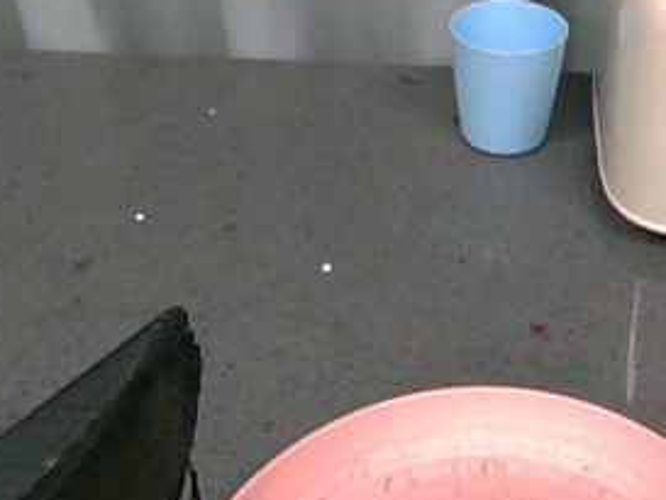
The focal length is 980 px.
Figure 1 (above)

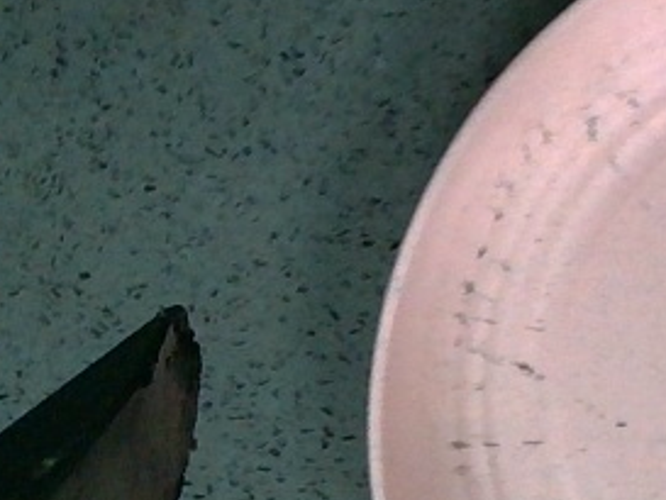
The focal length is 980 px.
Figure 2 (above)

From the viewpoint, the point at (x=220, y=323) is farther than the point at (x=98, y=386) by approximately 14.1 cm.
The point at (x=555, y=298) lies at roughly 21.5 cm from the camera.
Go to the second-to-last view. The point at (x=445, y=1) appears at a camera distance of 71.5 cm.
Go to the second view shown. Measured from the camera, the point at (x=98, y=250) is 23.5 cm away.
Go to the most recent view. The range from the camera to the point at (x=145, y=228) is 23.2 cm.
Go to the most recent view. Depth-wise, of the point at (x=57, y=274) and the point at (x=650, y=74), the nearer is the point at (x=650, y=74).
